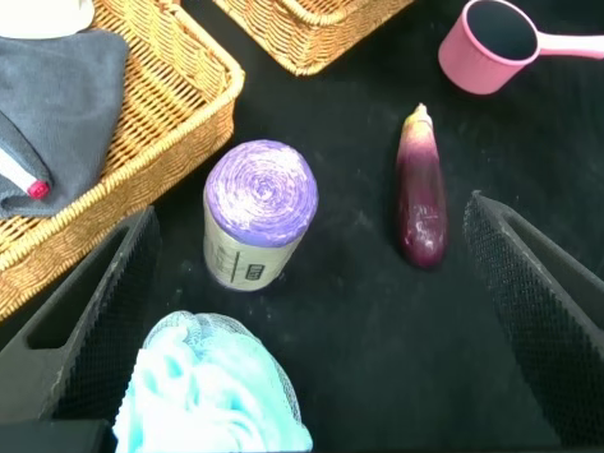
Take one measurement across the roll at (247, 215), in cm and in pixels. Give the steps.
Physical size ≈ 6.0 cm
Opposite edges: (204, 215), (313, 215)
Size in the image = 313 - 204 = 109 px
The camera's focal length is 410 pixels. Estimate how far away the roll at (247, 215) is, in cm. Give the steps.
Distance from the camera = focal length * physical size / size in the image = 410 * 6.0 / 109 = 22.6 cm
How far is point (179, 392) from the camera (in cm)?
20.2
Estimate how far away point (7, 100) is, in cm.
29.7
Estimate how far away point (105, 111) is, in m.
0.33
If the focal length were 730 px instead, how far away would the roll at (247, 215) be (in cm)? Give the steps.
Distance from the camera = focal length * physical size / size in the image = 730 * 6.0 / 109 = 40.2 cm
